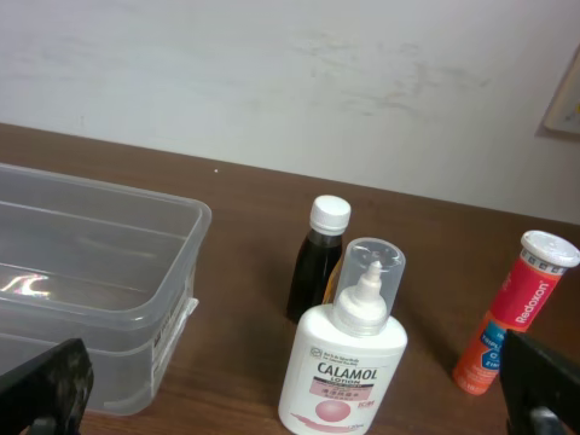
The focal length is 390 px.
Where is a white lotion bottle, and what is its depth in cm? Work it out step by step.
Pixel: (351, 337)
Edge pixels: (299, 326), (403, 353)
Apparent size = √((403 - 299)² + (353 - 326)²) = 107 px
True size ≈ 6.1 cm
Distance = focal length · true size / apparent size = 390 · 6.1 / 107 = 22.2 cm
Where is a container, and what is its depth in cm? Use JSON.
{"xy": [47, 257], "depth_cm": 34.6}
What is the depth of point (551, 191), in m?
0.602
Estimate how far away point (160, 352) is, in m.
0.247
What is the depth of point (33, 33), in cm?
56.9
